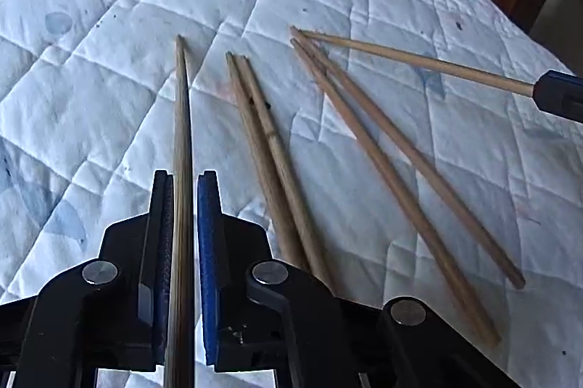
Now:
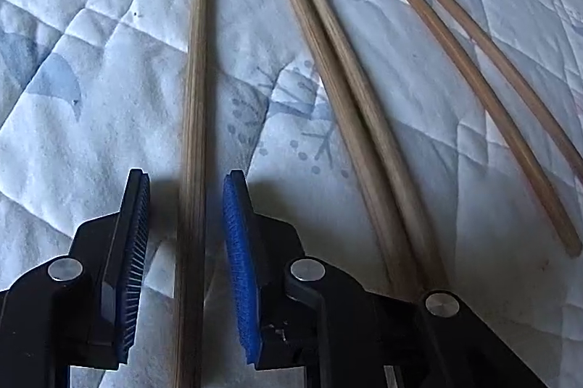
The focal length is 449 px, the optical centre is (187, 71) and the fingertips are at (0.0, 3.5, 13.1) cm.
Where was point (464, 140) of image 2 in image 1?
[393, 257]
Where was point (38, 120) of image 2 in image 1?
[54, 253]
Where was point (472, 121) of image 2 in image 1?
[403, 241]
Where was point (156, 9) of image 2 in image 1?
[142, 163]
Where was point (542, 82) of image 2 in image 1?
[480, 195]
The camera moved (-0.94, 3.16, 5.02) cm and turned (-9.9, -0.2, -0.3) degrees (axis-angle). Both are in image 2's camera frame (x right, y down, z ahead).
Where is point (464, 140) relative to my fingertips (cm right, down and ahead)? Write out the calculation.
Match in image 1: (393, 257)
Lens distortion: too large to triangulate
Estimated depth ~ 15.4 cm
Right of the camera ~ 11.1 cm
Down from the camera ~ 2.7 cm
Offset = (right, down, depth) - fingertips = (11.1, 2.7, 15.4) - (0.0, 3.5, 13.1) = (11.1, -0.8, 2.3) cm
If I closed now, would that point be between the fingertips? no
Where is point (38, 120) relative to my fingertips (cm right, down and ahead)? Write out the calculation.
Match in image 1: (54, 253)
Lens distortion: too large to triangulate
Estimated depth ~ 13.8 cm
Right of the camera ~ -4.8 cm
Down from the camera ~ 1.6 cm
Offset = (right, down, depth) - fingertips = (-4.8, 1.6, 13.8) - (0.0, 3.5, 13.1) = (-4.8, -1.9, 0.7) cm
If I closed now, would that point be between the fingertips? maybe
